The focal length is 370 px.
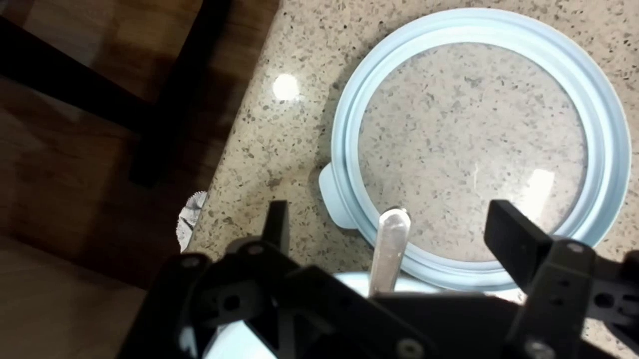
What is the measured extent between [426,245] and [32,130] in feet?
4.742

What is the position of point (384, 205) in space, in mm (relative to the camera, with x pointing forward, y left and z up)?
(252, -43, -18)

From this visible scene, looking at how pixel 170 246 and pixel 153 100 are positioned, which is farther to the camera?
pixel 153 100

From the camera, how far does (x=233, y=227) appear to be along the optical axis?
0.845ft

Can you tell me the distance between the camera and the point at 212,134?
1173mm

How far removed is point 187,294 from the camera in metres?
0.095

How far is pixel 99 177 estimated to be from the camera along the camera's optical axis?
1183 millimetres

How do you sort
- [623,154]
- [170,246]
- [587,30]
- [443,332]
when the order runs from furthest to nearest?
[170,246] → [587,30] → [623,154] → [443,332]

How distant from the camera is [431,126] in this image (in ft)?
0.841

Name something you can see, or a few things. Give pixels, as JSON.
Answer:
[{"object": "metal spoon", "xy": [389, 249]}]

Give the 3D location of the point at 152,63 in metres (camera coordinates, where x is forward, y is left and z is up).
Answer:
(1.248, 0.578, 0.400)

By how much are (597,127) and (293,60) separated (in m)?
0.212

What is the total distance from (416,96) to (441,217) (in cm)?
8.6

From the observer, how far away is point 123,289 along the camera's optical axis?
3.180ft

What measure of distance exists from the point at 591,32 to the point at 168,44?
127.7 cm

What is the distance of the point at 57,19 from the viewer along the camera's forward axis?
1296 millimetres

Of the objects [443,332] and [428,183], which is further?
[428,183]

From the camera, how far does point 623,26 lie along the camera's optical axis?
25.6 cm
